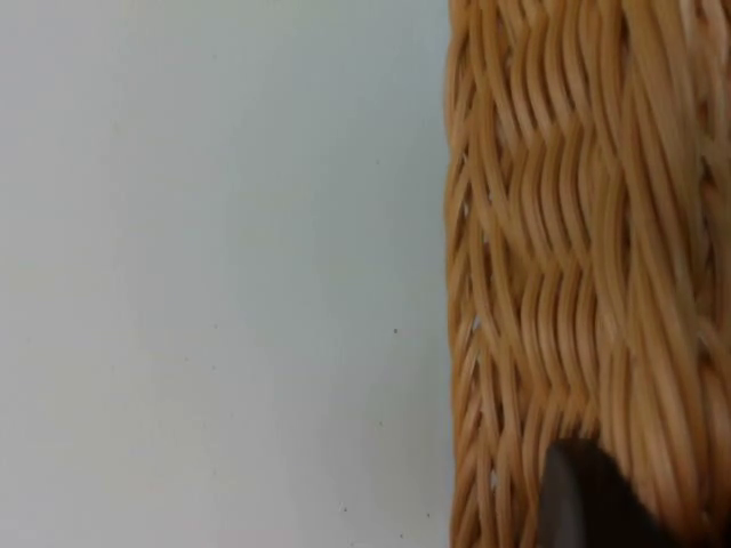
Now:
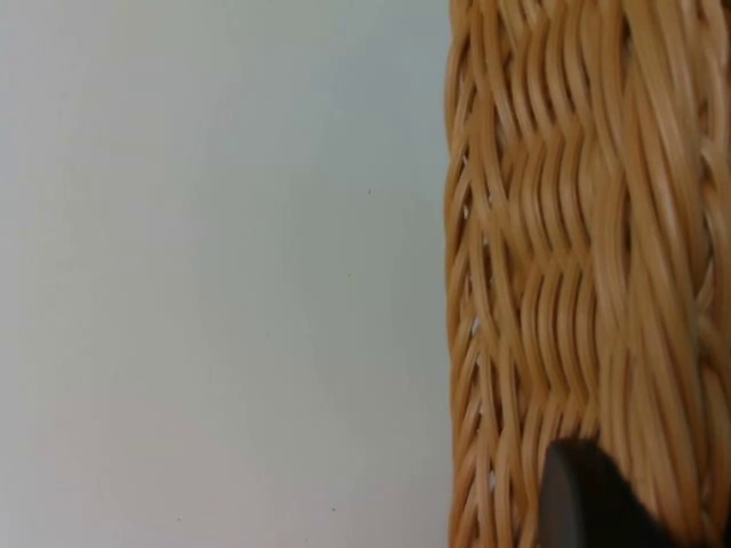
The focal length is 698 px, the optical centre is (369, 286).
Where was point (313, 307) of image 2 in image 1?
[179, 103]
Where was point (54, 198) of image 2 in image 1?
out of view
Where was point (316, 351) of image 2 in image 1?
[187, 154]
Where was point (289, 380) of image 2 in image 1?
[156, 188]
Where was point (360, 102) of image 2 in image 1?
out of view
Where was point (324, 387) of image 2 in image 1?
[200, 195]
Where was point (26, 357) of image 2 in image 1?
out of view
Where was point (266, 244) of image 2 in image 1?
[114, 24]
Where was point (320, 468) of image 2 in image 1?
[200, 284]
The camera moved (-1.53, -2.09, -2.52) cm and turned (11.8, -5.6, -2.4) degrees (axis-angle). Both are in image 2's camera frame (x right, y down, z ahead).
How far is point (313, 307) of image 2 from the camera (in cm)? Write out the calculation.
Same point in image 1: (179, 103)
Lens distortion: small
With the camera's turn undone = (179, 103) rotated by (-11.8, 5.6, 2.4) degrees = (260, 247)
Parallax in y = 247 - 307 = -60 px
Pixels from centre = 247 - 286 = -39 px
Depth = (focal length * move down - pixels from centre * move ahead) / parallax = (698 * (-2.09) - (-39) * (-2.52)) / (-60) = (-1458.82 - 98.28) / (-60) = -1557.1 / (-60) = 26.0 cm
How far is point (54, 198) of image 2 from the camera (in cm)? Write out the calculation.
Same point in image 1: out of view, so can't triangulate
Depth: about 22.8 cm
